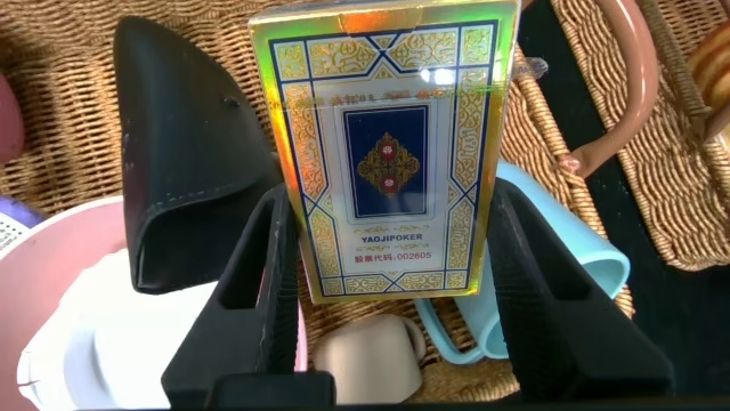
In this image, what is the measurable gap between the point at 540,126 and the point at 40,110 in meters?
0.322

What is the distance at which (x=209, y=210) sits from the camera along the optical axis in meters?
0.138

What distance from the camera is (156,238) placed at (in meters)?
0.127

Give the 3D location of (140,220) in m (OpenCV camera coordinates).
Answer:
(-0.073, 0.006, 0.123)

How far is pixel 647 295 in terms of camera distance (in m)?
0.271

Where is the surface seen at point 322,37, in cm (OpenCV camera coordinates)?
(-0.8, -3.9, 8.6)

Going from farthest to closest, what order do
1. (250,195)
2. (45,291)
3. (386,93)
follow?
(45,291), (250,195), (386,93)

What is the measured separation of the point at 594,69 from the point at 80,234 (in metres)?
0.373

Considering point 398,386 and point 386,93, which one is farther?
point 398,386

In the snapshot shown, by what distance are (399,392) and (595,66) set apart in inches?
11.56

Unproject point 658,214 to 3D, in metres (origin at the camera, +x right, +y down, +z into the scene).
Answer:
(0.228, 0.008, 0.276)

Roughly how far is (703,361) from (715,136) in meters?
0.162

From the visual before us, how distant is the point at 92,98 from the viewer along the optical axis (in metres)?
0.248

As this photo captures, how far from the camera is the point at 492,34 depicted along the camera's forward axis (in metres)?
0.086

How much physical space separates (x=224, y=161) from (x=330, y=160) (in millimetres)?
62

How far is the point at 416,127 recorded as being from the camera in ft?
0.325

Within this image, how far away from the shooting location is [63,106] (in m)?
0.244

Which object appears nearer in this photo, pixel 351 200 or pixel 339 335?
pixel 351 200

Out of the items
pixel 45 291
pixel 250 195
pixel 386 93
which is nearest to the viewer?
pixel 386 93

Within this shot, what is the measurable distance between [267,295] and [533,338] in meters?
0.063

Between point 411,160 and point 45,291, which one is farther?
point 45,291

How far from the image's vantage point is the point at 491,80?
0.303 ft

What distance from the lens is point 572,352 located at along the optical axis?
0.230ft
